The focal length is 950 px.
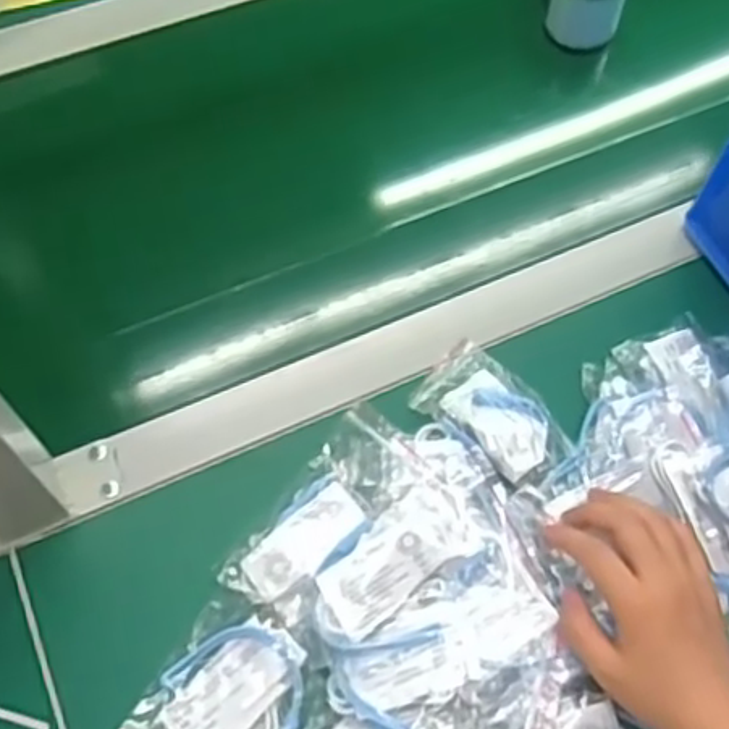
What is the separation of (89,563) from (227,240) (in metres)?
0.56

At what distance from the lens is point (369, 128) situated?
1.01 metres

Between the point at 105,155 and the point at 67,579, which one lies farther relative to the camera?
the point at 105,155

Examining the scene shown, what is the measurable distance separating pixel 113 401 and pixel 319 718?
62.3 centimetres

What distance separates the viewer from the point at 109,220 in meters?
1.03

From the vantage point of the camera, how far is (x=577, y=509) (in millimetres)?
552

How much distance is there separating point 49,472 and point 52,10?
1.272 ft

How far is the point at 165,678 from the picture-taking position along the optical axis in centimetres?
52.6

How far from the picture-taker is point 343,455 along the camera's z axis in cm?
57.1

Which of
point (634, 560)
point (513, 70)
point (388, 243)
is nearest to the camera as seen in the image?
point (634, 560)

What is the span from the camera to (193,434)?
590mm

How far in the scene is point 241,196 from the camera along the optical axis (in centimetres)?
104.7

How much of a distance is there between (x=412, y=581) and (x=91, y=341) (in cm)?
62.6

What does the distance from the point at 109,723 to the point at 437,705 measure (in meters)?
0.17

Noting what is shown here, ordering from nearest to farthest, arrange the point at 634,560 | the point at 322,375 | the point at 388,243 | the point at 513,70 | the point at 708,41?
the point at 634,560 → the point at 322,375 → the point at 708,41 → the point at 513,70 → the point at 388,243

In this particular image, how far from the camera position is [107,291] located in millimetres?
1043

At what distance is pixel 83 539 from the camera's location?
562mm

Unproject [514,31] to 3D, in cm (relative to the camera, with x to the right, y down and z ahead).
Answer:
(14.9, -32.9, 90.9)

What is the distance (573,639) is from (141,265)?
0.69 meters

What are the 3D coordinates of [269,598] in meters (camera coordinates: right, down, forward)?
(-0.052, 0.127, 0.531)

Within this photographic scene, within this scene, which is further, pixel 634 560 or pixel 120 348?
pixel 120 348

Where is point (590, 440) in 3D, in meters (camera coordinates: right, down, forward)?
(0.137, 0.045, 0.572)

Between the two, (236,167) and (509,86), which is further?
(236,167)
